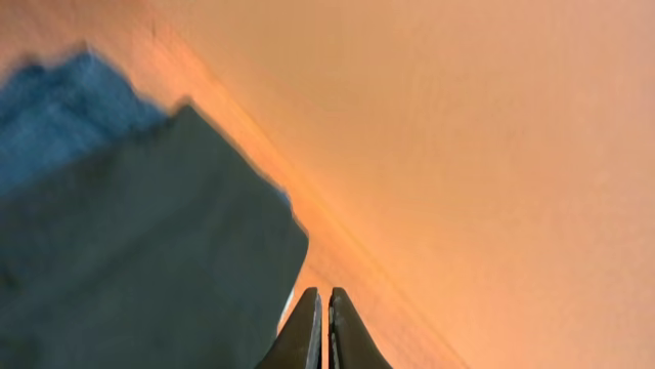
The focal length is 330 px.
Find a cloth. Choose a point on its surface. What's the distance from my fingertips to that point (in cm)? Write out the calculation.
Where the fingertips would meet: pixel (324, 303), depth ≈ 9.5 cm
Cloth: pixel (72, 107), depth ≈ 22.1 cm
Forward = object depth - fingertip depth = 22.1 - 9.5 = 12.6 cm
Right of the fingertips ≈ -17.1 cm
Down from the fingertips ≈ -8.6 cm
Total distance = √(forward² + right² + down²) = √(12.6² + (-17.1)² + (-8.6)²) = 22.9 cm
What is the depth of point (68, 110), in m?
0.220
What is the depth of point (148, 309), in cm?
20.8
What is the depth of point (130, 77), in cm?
36.2
